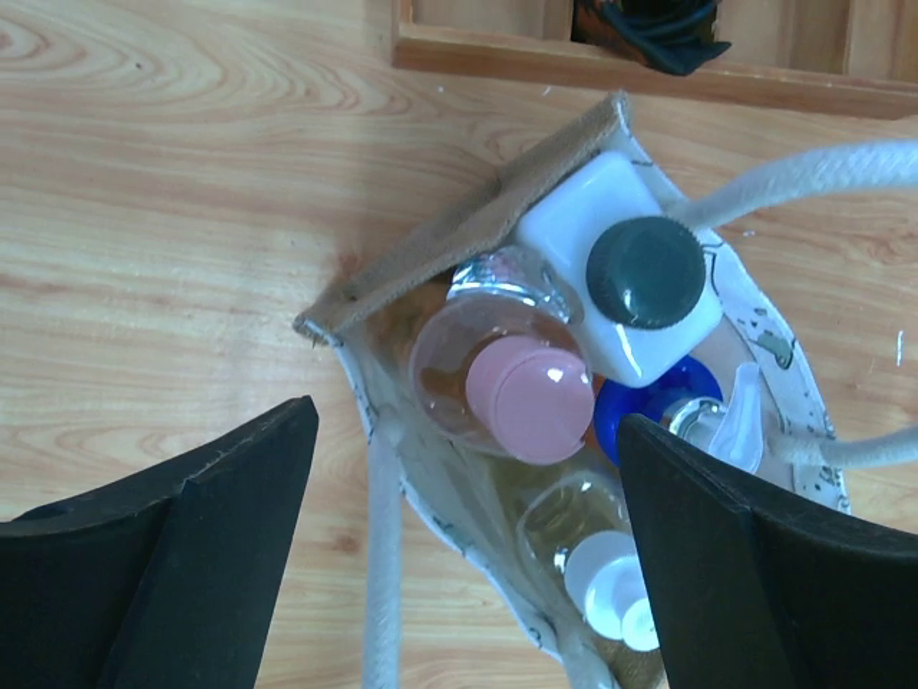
Operator: What gripper opening do I need for the dark cap in inches? Number only.
Robot: 1.4
Operator: Point to a pink-capped bottle, then give the depth in inches.
Robot: (531, 406), 5.6 in
